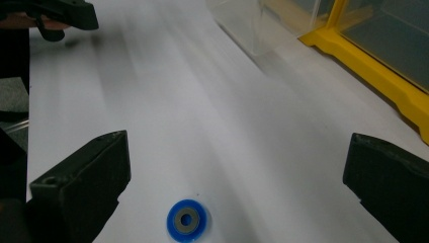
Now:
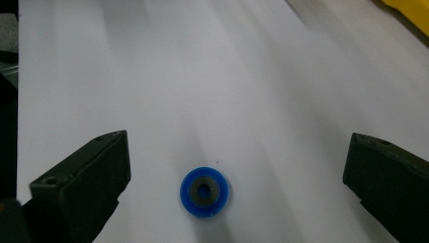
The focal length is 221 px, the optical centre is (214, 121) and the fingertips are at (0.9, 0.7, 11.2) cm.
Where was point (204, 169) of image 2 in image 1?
[186, 201]
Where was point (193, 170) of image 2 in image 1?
[177, 202]
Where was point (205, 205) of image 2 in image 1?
[188, 231]
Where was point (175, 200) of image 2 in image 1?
[162, 230]
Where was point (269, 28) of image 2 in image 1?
[235, 78]
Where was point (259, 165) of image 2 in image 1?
[233, 193]
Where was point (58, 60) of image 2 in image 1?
[62, 115]
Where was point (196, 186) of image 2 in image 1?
[180, 216]
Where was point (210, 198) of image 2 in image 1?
[192, 226]
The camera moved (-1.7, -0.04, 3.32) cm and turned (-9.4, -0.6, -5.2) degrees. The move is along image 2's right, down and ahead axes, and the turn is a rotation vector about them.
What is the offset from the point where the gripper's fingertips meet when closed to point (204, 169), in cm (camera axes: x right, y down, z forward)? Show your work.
Match in image 1: (186, 201)
Lens distortion: small
Corrected for the turn = (186, 201) rotated by (9.4, 0.6, 5.2) degrees = (184, 159)
Disparity in x = 184 − 204 = -20 px
Pixels from centre = 184 − 214 = -30 px
Depth = (focal length × move right − pixels from centre × move ahead) / disparity = (221 × (-1.7) − (-30) × 3.32) / (-20) = (-375.7 − (-99.6)) / (-20) = -276.1 / (-20) = 13.8 cm
Right of the camera = (x − centre x) × depth / focal length = (204 − 214) × 13.8 / 221 = -0.6 cm
Down from the camera = (y − centre y) × depth / focal length = (169 − 121) × 13.8 / 221 = 3.0 cm
Offset = (right, down, depth) − fingertips = (-0.6, 3.0, 13.8) − (0.9, 0.7, 11.2) = (-1.5, 2.3, 2.6) cm
Is that point where the fingertips would close? no
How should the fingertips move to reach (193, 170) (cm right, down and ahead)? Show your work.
Match in image 1: (177, 202)
Lens distortion: small
Corrected for the turn = (177, 202) rotated by (9.4, 0.6, 5.2) degrees = (176, 159)
Disparity in x = 176 − 193 = -17 px
Pixels from centre = 176 − 214 = -38 px
Depth = (focal length × move right − pixels from centre × move ahead) / disparity = (221 × (-1.7) − (-38) × 3.32) / (-17) = (-375.7 − (-126.16)) / (-17) = -249.54 / (-17) = 14.7 cm
Right of the camera = (x − centre x) × depth / focal length = (193 − 214) × 14.7 / 221 = -1.4 cm
Down from the camera = (y − centre y) × depth / focal length = (170 − 121) × 14.7 / 221 = 3.3 cm
Offset = (right, down, depth) − fingertips = (-1.4, 3.3, 14.7) − (0.9, 0.7, 11.2) = (-2.3, 2.6, 3.5) cm
Is that point where the fingertips would close? no
